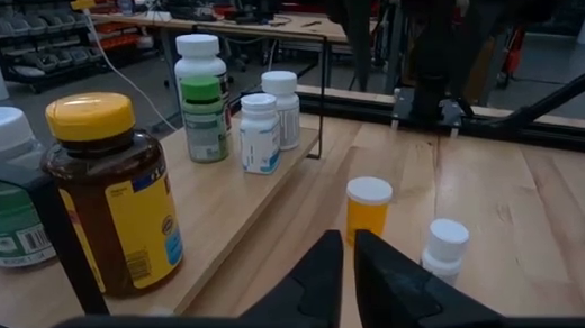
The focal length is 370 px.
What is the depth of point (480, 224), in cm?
43.8
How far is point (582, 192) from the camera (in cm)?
50.8
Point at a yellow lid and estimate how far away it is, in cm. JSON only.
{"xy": [90, 116], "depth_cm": 20.8}
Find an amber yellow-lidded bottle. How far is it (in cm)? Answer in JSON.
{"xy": [104, 162], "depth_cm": 21.9}
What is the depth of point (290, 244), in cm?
39.4
